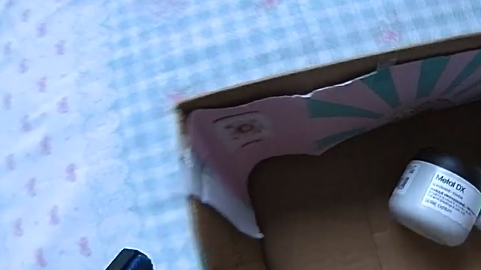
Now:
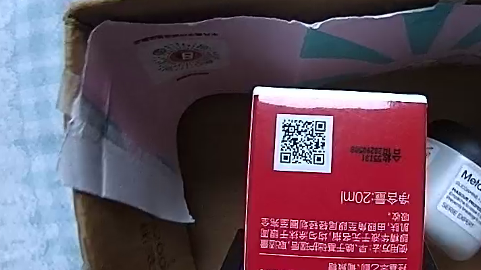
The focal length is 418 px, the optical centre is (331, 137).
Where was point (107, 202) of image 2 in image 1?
[210, 210]
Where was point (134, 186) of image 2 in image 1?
[225, 206]
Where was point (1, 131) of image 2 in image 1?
[119, 202]
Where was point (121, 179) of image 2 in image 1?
[216, 200]
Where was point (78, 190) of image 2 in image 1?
[190, 196]
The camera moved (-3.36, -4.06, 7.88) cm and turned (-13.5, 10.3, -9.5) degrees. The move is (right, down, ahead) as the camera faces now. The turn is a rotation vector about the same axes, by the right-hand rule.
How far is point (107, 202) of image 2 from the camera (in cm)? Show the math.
Same point in image 1: (210, 210)
Lens distortion: too large to triangulate
Estimated depth ≈ 9.9 cm
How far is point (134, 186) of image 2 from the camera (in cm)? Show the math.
Same point in image 1: (225, 206)
Lens distortion: too large to triangulate
Estimated depth ≈ 11.4 cm
